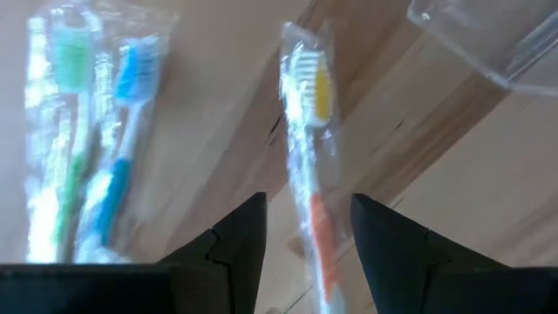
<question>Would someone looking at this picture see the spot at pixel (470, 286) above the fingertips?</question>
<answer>Nope.</answer>
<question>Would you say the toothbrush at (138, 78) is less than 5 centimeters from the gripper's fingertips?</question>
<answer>Nope.</answer>
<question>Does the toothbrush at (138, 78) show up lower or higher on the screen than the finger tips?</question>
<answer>Higher.</answer>
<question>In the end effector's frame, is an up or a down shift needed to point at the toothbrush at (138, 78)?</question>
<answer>Up.</answer>
